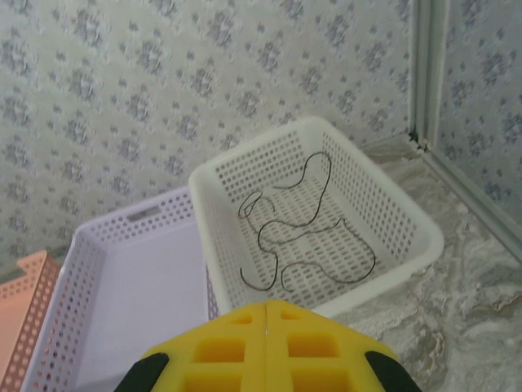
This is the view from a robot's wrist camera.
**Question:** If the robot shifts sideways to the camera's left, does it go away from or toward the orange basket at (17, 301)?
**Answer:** toward

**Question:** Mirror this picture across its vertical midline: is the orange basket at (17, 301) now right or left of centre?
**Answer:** right

